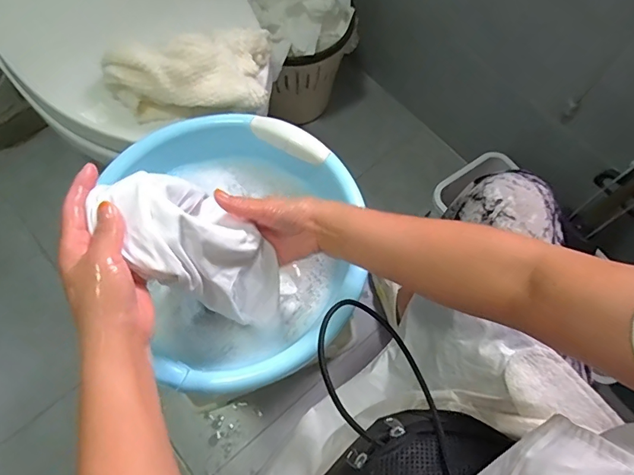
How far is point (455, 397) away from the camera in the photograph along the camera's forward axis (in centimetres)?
48.8

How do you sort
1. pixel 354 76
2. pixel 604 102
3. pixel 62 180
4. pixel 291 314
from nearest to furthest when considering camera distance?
1. pixel 291 314
2. pixel 604 102
3. pixel 62 180
4. pixel 354 76

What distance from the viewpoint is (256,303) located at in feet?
1.668

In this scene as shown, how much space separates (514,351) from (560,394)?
2.26 inches

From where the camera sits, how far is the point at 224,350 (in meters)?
0.551

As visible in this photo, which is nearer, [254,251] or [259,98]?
[254,251]

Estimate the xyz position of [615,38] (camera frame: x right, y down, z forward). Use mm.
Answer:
(477, -319, 719)

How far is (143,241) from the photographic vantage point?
1.200 ft

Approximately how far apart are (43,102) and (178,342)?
15.72 inches

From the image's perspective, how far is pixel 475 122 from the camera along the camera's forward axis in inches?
40.90

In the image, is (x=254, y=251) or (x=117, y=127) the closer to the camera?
(x=254, y=251)

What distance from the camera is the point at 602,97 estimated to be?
787 millimetres

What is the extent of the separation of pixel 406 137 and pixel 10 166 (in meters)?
0.966

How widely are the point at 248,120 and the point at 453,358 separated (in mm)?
399

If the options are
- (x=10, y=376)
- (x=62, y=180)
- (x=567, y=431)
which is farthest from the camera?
(x=62, y=180)

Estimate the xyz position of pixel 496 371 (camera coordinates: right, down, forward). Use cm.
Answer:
(18.7, 14.0, 46.9)

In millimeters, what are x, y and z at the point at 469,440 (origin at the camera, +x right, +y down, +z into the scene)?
(128, 172, 379)

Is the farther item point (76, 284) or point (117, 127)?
point (117, 127)

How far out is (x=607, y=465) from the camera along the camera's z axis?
0.245 m

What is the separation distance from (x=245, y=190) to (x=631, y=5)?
62.3cm

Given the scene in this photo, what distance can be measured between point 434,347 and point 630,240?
0.538m

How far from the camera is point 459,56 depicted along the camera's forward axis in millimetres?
959

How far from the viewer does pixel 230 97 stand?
594 millimetres
